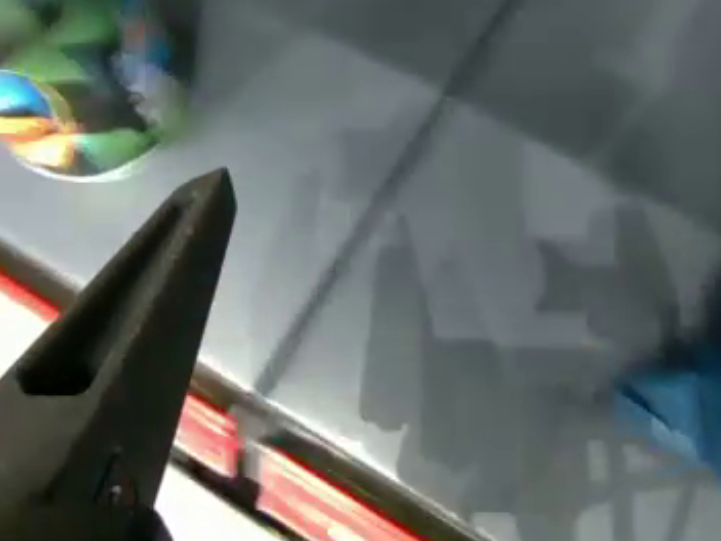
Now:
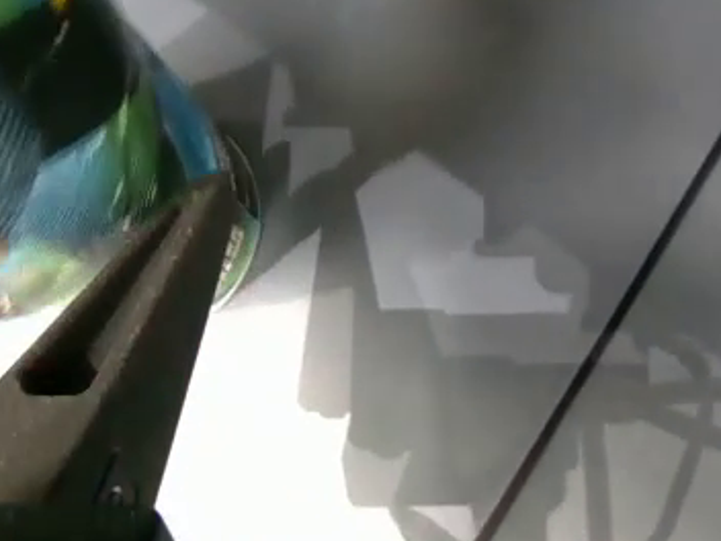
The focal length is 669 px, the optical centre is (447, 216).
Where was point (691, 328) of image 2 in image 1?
[495, 115]
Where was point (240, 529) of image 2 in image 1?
hidden
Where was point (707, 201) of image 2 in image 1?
[509, 22]
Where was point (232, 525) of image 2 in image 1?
hidden
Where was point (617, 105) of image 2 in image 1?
out of view
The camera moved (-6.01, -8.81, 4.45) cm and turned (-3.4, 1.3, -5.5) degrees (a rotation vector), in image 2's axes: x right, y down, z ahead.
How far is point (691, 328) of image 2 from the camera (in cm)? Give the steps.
Match in image 1: (495, 115)
Lens distortion: small
Without the rotation = (495, 115) rotated by (3.4, -1.3, 5.5) degrees = (492, 79)
Disparity in y = 79 − 328 = -249 px
Pixels from centre = 79 − 216 = -137 px
Depth = (focal length × move down − pixels from centre × move ahead) ÷ disparity = (669 × (-8.81) − (-137) × 4.45) ÷ (-249) = (-5893.89 − (-609.65)) ÷ (-249) = -5284.24 ÷ (-249) = 21.2 cm
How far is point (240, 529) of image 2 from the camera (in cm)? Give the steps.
Match in image 1: hidden, so can't triangulate
Estimated depth ≈ 18.1 cm
